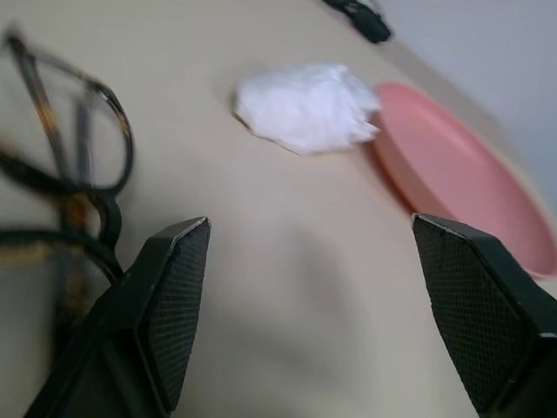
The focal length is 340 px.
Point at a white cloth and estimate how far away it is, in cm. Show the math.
Location: (314, 108)
Edges: (301, 66), (313, 152)
Span in pixels = √((313 − 301)² + (152 − 66)²) = 87 px
Real span ≈ 5.1 cm
Distance = focal length × real span / span in pixels = 340 × 5.1 / 87 = 19.9 cm
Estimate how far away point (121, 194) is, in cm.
12.4
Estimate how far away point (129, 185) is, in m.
0.127
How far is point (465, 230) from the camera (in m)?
0.080
